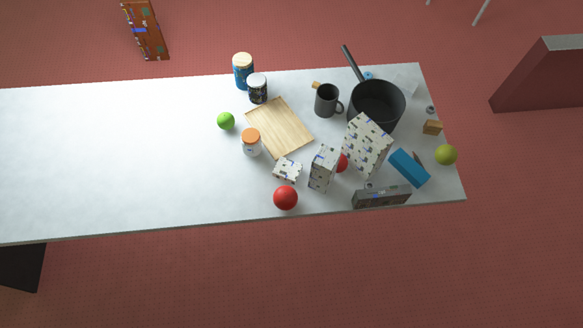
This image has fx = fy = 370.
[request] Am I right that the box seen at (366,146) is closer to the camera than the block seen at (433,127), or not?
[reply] Yes
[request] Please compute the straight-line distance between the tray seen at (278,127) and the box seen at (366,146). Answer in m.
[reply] It comes to 0.38 metres.
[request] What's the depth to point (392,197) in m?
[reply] It's about 1.19 metres away.
